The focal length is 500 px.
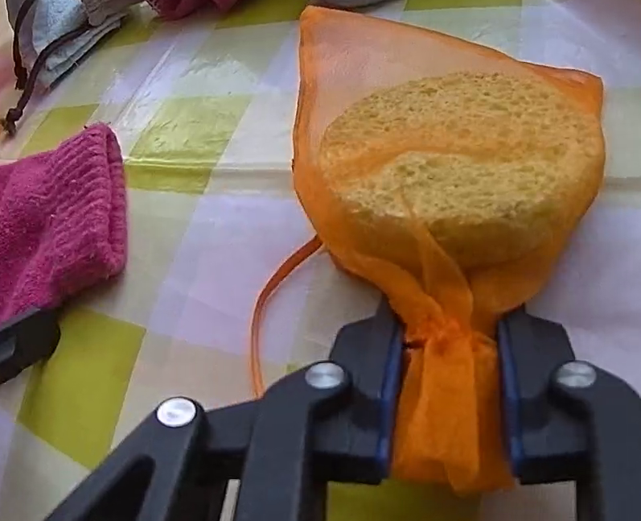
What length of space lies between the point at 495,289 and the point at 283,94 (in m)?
0.134

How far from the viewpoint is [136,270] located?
179mm

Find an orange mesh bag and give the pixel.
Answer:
[447,150]

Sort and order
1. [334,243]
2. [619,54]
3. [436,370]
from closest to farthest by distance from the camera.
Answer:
[436,370] → [334,243] → [619,54]

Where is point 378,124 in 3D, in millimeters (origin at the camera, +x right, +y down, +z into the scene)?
(15, -35, 124)

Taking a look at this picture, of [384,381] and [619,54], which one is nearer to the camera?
[384,381]

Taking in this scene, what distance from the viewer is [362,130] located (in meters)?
0.125

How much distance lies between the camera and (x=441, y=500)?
4.25 inches

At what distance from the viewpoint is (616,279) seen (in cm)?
11.6

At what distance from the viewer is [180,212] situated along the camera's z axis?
18.6 centimetres

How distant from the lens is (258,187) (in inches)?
7.00

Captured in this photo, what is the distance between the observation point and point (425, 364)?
0.318 ft

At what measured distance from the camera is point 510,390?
8.2 cm

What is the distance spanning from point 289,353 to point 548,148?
0.296ft

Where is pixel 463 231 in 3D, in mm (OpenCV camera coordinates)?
(31, -6, 104)

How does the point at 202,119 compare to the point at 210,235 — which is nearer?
the point at 210,235

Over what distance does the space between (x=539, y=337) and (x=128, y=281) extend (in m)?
0.144

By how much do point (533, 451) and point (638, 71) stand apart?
0.145 m
